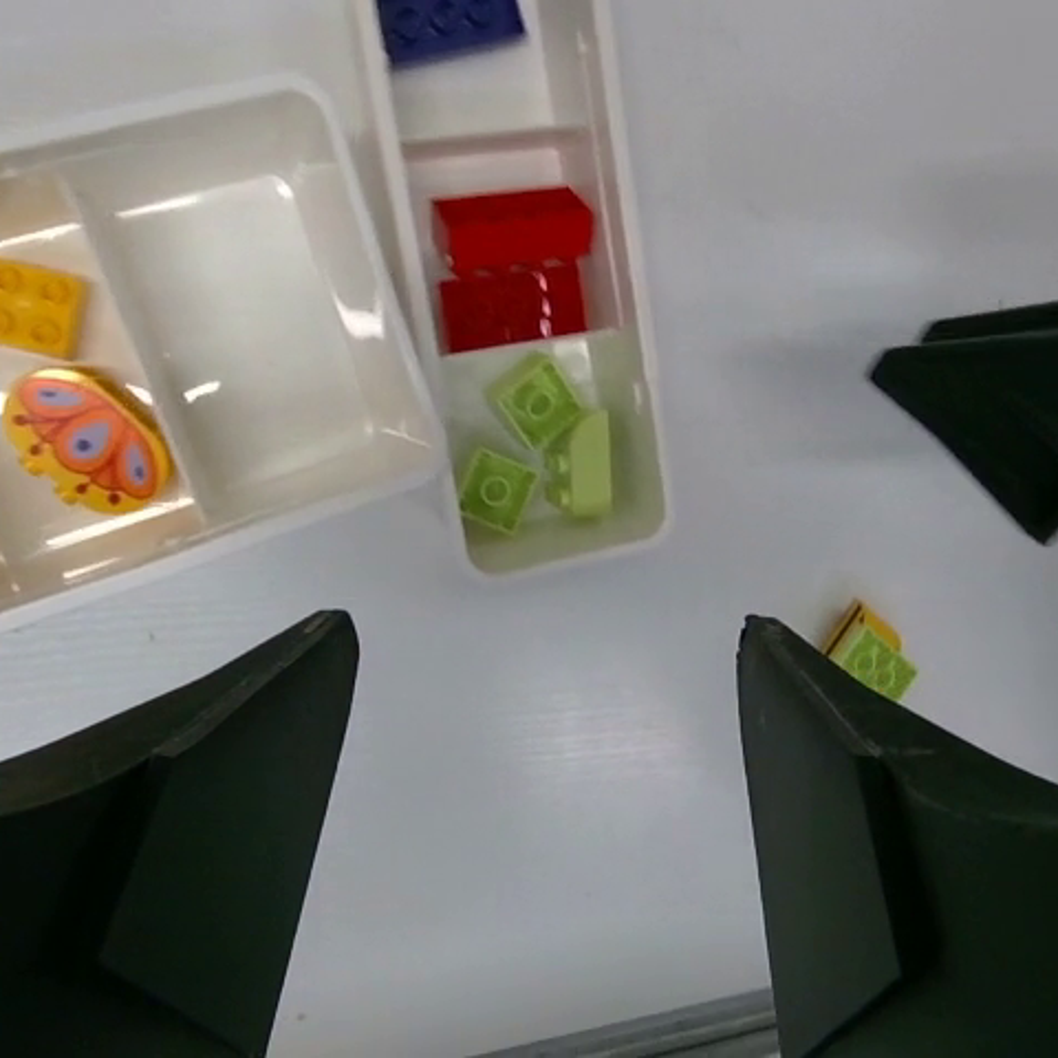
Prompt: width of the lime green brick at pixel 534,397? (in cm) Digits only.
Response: 3.6

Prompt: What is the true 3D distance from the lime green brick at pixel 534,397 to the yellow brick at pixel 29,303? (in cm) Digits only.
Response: 20.4

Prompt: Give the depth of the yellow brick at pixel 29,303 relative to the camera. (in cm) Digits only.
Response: 32.7

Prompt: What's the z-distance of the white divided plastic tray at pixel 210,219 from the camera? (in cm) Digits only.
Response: 36.1

